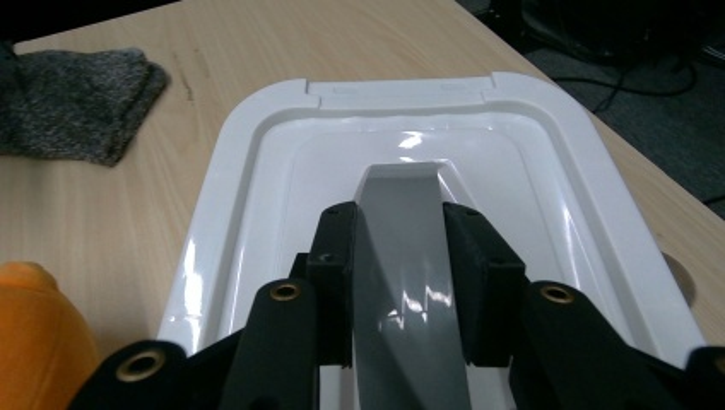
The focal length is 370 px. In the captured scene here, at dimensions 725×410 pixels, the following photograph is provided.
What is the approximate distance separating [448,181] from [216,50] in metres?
0.373

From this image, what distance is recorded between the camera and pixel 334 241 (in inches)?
3.13

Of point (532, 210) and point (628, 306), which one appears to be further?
point (532, 210)

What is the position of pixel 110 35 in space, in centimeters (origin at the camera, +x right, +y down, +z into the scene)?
(-30.4, -20.5, 44.5)

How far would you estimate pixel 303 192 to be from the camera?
0.157 m

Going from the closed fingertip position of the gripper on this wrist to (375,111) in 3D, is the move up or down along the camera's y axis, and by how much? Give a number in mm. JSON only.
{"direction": "up", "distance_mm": 51}

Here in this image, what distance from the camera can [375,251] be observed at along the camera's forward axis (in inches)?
3.34

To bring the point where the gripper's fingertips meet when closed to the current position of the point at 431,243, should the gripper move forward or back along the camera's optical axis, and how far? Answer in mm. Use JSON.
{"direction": "back", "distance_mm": 26}

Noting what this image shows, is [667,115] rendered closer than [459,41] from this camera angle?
No

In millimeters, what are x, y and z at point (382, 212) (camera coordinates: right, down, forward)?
(5, 2, 93)

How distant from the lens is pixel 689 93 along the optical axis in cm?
137.7

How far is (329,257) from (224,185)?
88 mm

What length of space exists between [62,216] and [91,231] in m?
0.034

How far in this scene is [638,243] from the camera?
121 millimetres

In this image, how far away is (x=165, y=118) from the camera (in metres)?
0.366

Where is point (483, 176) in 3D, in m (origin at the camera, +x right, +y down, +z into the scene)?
(0.053, -0.012, 0.163)

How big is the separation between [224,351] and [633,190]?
35.0 cm

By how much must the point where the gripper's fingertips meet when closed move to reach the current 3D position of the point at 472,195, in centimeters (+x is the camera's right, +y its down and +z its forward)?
(3.8, -1.0, 4.5)

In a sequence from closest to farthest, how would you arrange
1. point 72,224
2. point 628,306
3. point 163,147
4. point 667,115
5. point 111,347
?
point 628,306 → point 111,347 → point 72,224 → point 163,147 → point 667,115

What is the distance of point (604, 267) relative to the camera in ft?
0.398

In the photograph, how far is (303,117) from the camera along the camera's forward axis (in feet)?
0.581

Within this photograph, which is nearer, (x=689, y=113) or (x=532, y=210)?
(x=532, y=210)

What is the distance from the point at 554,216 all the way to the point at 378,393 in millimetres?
110

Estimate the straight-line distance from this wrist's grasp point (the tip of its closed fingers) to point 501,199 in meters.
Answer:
0.067

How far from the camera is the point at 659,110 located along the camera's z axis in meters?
1.335

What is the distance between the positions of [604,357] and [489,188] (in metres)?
0.112

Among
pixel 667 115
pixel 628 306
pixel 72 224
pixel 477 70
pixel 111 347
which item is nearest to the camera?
pixel 628 306
